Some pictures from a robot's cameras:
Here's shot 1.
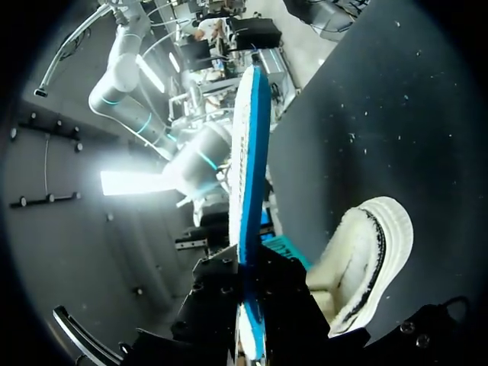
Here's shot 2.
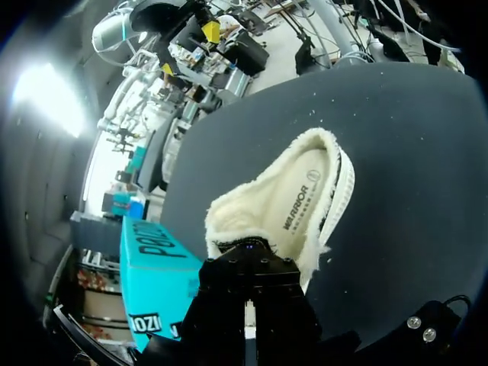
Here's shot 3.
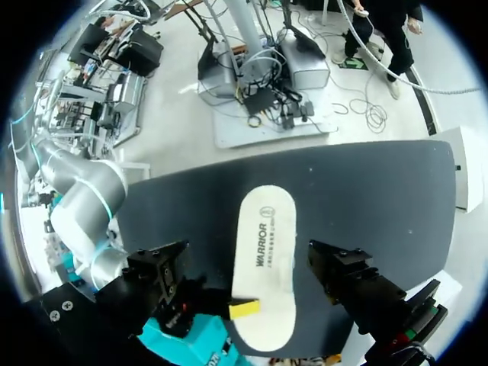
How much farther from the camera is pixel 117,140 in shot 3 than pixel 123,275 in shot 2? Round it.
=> 98 cm.
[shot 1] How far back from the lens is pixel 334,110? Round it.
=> 17 cm.
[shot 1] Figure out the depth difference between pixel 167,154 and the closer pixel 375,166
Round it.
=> 50 cm.
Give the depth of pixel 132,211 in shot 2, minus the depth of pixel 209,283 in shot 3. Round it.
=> 72 cm.
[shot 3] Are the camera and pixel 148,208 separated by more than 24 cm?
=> Yep.
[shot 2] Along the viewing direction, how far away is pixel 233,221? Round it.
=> 13 cm.
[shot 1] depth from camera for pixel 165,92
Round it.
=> 375 cm.
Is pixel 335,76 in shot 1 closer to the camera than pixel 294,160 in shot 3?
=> Yep.
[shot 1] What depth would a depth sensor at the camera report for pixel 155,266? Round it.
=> 266 cm.
